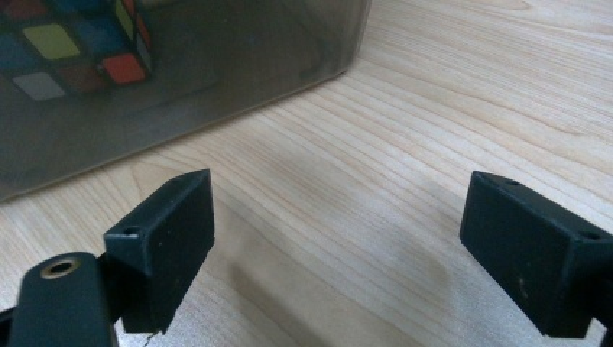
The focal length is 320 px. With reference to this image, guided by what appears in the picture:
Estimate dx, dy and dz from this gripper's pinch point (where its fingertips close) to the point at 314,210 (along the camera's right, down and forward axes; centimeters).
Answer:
(-0.6, 0.8, 0.9)

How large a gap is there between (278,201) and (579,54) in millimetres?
181

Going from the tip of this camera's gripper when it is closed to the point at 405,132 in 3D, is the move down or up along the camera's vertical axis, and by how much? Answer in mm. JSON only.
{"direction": "up", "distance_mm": 25}

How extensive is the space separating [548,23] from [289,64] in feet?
0.533

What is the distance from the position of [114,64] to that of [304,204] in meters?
0.081

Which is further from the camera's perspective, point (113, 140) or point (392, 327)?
point (113, 140)

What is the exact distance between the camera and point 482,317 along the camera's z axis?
0.325 ft

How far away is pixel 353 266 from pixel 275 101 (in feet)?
0.286

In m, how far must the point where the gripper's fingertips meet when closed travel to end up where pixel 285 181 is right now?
0.024

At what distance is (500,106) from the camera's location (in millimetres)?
149

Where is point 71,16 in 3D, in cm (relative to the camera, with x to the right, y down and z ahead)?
(-6.4, -4.3, 8.5)

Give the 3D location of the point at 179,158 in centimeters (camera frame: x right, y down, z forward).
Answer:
(-5.5, -0.6, 13.7)

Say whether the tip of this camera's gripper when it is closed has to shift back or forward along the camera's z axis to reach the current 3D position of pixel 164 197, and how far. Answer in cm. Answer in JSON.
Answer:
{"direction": "back", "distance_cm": 3.8}

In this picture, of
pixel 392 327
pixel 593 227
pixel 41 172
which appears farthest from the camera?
pixel 41 172

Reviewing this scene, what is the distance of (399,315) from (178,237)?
0.238 ft

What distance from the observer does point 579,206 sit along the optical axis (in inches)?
4.69

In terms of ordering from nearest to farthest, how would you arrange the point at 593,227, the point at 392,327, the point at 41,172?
the point at 593,227
the point at 392,327
the point at 41,172

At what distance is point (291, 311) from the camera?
0.333ft

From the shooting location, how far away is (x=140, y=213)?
0.068 m

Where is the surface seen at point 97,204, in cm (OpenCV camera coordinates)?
(-8.4, 1.3, 12.6)

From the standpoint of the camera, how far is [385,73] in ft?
0.539

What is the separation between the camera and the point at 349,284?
4.17 inches

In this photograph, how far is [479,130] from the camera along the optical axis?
141mm

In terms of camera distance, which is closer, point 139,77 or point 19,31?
point 19,31

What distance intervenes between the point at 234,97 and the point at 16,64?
0.233ft

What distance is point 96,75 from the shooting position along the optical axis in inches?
3.96
